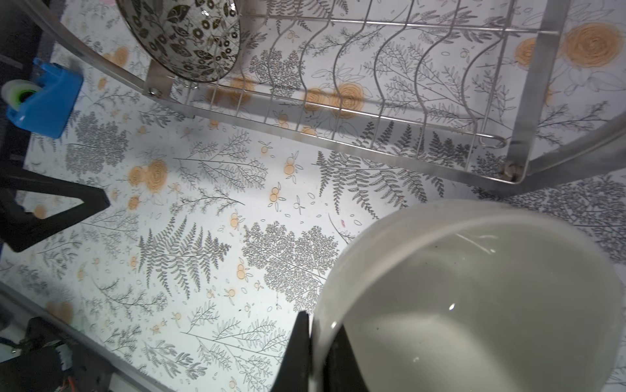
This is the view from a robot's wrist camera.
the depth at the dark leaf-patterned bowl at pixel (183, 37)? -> 25.5 centimetres
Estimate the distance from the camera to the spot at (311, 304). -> 23.9 centimetres
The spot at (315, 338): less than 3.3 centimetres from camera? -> Nope
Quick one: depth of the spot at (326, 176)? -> 24.8 centimetres
